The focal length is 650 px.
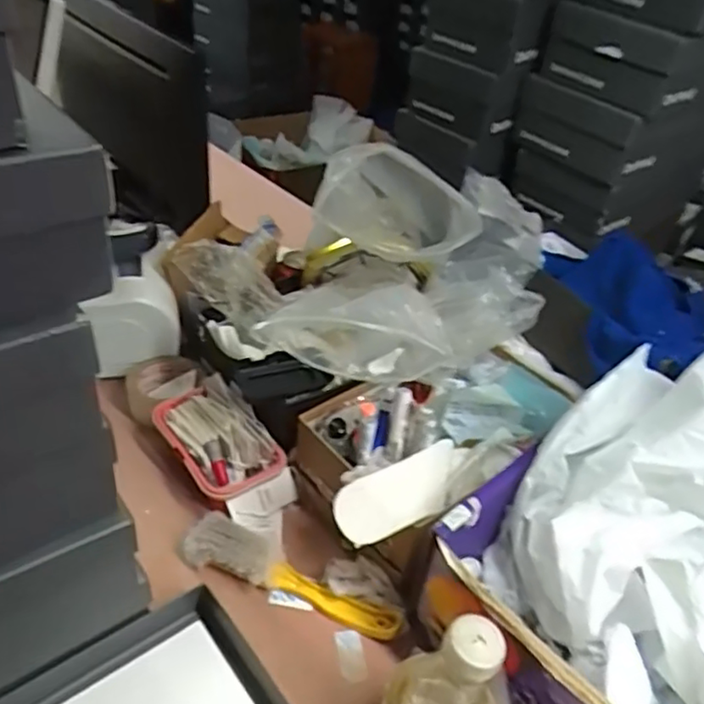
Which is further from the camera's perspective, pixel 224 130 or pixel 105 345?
pixel 224 130

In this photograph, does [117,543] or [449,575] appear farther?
[449,575]

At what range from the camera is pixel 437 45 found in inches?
39.15

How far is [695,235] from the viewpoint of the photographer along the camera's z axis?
2552 millimetres

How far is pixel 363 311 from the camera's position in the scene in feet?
2.374

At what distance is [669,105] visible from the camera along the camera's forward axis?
2.719 ft

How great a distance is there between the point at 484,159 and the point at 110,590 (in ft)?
2.595

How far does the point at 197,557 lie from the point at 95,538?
0.200m

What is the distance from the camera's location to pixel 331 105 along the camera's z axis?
2350 millimetres

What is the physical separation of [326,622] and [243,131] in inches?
67.71

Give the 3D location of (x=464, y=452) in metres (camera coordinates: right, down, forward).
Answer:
(0.133, 0.119, 0.771)

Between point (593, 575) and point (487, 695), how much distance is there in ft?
0.439

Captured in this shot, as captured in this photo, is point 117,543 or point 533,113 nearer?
point 117,543

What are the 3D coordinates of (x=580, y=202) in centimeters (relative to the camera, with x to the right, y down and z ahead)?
(32.9, -21.5, 93.4)

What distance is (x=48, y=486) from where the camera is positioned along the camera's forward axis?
43.0 centimetres

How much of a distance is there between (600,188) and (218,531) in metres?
0.679

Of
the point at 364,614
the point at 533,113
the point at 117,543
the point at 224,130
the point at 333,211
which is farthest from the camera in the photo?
the point at 224,130

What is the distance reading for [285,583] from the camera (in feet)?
2.173

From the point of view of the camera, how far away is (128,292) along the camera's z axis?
80.2 centimetres

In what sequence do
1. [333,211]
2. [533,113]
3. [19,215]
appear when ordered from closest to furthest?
[19,215] < [333,211] < [533,113]

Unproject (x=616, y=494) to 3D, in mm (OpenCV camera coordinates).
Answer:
(236, 128, 580)

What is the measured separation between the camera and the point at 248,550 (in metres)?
0.658

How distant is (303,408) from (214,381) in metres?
0.136
